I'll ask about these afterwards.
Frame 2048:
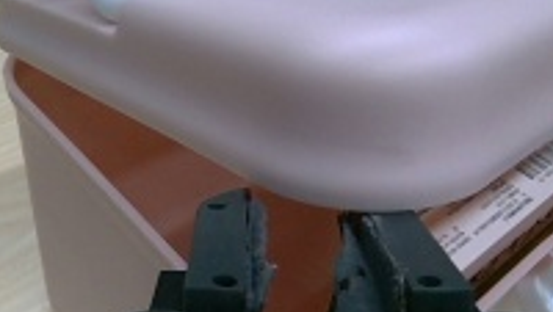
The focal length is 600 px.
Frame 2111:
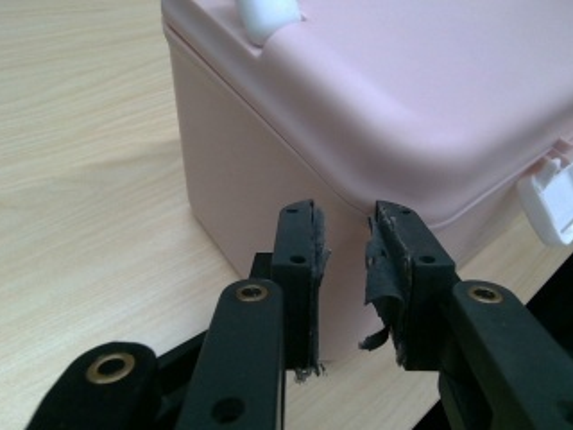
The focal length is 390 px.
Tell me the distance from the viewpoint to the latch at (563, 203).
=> 16.8 centimetres.
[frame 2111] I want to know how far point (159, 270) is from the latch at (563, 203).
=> 21.5 centimetres.
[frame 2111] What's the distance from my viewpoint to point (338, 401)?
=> 19.9 centimetres.
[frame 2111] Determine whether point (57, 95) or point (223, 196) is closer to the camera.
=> Point (223, 196).
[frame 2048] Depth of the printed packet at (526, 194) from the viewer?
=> 23.6 centimetres.
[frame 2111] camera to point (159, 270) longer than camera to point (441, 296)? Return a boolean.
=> True
